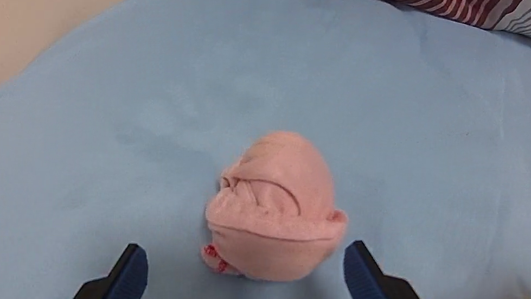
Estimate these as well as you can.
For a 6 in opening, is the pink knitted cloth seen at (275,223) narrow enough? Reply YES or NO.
YES

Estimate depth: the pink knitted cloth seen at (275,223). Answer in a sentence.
The camera sees the pink knitted cloth seen at (275,223) at a depth of 5.2 in.

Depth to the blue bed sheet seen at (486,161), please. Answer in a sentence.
In this image, the depth of the blue bed sheet seen at (486,161) is roughly 7.2 in.

